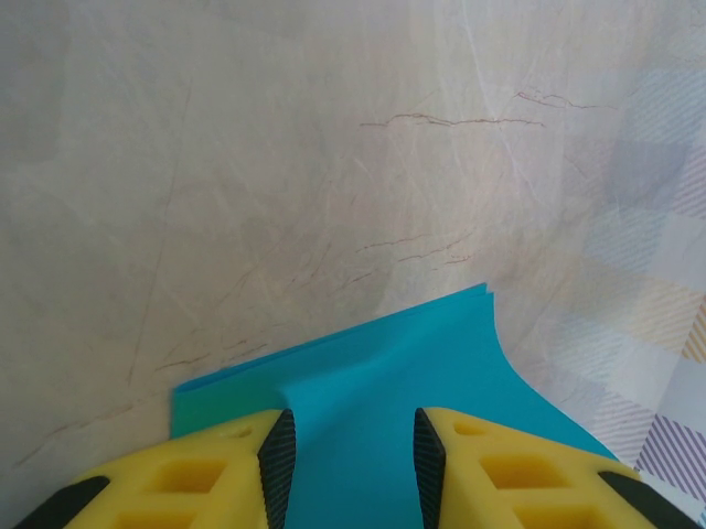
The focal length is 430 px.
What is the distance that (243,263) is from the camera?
7.4 cm

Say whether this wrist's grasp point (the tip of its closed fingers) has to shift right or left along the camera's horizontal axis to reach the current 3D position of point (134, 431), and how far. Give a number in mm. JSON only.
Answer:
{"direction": "left", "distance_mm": 35}

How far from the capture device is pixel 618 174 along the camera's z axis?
0.594 ft

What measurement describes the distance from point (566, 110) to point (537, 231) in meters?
0.04

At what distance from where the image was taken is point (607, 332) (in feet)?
0.82

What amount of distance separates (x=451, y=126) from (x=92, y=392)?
0.287 feet

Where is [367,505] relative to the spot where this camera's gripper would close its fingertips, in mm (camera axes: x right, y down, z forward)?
(4, 20, 7)

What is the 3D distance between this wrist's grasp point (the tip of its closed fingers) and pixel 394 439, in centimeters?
1.9

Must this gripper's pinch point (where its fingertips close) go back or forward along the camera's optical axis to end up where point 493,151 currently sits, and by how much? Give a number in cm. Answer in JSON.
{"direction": "forward", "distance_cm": 2.1}

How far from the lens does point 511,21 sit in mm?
102

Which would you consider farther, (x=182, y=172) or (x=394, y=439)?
(x=394, y=439)

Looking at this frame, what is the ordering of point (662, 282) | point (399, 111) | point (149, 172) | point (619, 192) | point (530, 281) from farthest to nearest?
1. point (662, 282)
2. point (619, 192)
3. point (530, 281)
4. point (399, 111)
5. point (149, 172)

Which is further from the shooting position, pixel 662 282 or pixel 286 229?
pixel 662 282

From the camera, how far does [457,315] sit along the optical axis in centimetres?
12.7

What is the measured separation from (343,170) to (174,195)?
3.2 cm

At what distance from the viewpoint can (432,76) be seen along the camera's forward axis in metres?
0.09

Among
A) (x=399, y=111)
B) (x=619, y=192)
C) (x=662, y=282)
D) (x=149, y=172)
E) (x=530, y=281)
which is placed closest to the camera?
(x=149, y=172)

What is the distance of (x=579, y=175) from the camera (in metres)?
0.15

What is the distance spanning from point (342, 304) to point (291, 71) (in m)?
0.05

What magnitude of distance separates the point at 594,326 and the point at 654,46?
134 millimetres

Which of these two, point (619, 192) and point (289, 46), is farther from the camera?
point (619, 192)

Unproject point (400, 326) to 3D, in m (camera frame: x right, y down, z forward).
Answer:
(0.014, 0.015, 0.109)

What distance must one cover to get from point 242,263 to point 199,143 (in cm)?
2.1

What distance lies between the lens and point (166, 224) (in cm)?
6.3

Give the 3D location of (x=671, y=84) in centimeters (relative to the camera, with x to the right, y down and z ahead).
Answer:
(14.5, -8.1, 19.1)

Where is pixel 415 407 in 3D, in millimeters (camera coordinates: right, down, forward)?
(18, 37, 112)

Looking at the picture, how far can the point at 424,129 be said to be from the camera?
0.305ft
